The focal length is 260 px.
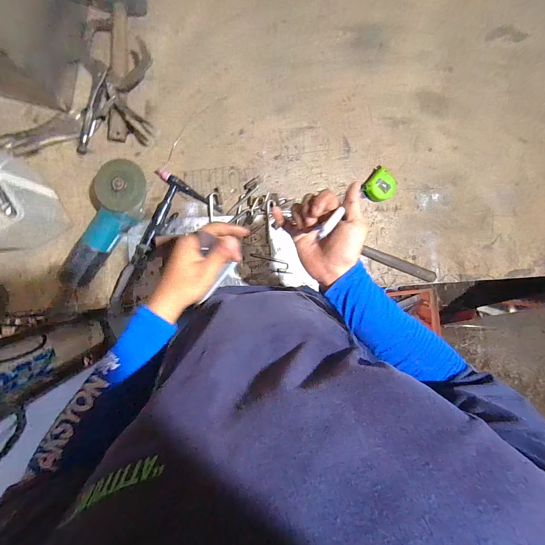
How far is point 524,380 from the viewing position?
168.4cm

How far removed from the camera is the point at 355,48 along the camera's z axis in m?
0.601

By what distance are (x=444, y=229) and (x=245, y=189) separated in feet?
1.620

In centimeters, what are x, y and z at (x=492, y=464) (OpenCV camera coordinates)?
(13.7, 12.0, 16.3)

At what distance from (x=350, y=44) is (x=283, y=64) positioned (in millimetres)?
162

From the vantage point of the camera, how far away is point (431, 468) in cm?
15.5

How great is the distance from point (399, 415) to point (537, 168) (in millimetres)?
771

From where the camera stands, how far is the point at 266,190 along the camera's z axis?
619 millimetres

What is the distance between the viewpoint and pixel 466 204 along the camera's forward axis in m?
0.637

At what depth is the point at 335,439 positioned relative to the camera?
0.168m

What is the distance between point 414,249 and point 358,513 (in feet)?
2.060

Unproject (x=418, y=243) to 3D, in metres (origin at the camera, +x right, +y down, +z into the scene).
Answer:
(0.364, -0.071, 0.649)

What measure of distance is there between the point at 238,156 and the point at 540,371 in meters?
2.373

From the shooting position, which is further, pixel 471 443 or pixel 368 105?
pixel 368 105

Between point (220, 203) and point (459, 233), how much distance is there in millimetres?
584

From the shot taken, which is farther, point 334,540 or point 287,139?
point 287,139

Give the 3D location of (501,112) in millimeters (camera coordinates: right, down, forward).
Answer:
(533, -373, 606)

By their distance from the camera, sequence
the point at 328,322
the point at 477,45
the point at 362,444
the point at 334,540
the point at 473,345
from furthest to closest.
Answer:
1. the point at 473,345
2. the point at 477,45
3. the point at 328,322
4. the point at 362,444
5. the point at 334,540

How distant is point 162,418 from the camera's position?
212mm

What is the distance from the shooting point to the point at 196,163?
605 millimetres

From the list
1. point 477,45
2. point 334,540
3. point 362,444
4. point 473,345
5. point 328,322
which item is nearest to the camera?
point 334,540

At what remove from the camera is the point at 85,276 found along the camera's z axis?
22.17 inches

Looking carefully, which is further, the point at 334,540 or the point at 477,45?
the point at 477,45
